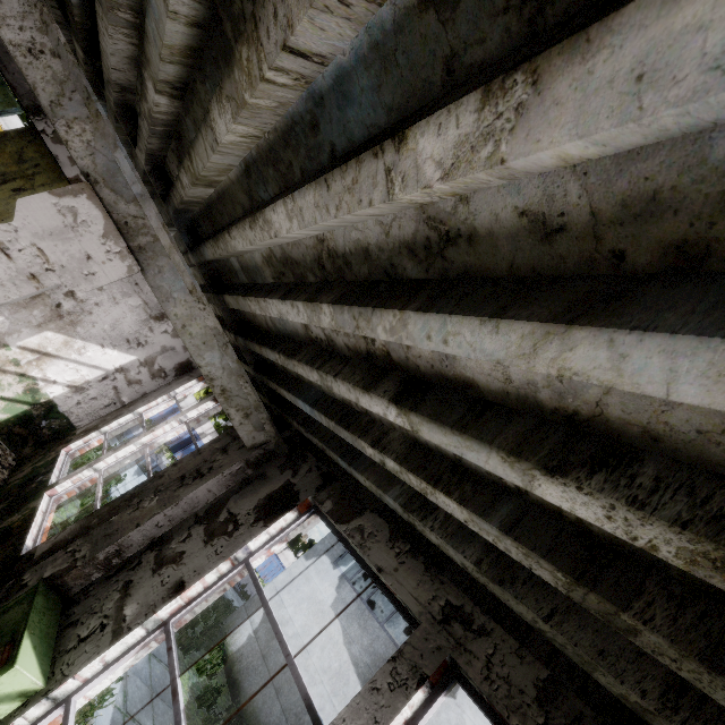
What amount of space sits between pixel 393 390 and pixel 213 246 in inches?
88.0

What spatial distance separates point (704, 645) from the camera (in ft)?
3.45

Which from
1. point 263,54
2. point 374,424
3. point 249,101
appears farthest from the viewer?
point 374,424

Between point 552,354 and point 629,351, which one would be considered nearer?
point 629,351

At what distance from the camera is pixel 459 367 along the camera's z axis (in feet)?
4.99

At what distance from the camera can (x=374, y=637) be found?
11.9m

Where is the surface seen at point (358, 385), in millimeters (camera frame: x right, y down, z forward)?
(-23, 134, 2094)

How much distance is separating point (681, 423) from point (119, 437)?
20699mm

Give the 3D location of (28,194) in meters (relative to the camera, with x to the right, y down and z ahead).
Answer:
(-7.05, -3.56, 7.66)

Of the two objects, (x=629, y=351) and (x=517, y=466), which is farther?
(x=517, y=466)

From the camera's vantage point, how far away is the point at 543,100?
0.66 metres

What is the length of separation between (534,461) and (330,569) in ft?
51.8

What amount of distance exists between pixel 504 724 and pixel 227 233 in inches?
134

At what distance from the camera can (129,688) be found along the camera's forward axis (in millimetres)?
7188

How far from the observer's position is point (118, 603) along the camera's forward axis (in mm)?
3385

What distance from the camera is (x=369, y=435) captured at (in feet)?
8.24

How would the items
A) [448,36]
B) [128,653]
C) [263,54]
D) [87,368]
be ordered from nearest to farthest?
[448,36], [263,54], [128,653], [87,368]

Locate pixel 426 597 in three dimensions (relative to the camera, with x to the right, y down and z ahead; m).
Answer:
(0.44, 1.61, 2.49)

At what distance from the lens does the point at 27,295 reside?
3.18 m

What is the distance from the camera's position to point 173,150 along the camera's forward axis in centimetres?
323

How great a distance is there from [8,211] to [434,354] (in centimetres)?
1020

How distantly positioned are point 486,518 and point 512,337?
1.05m
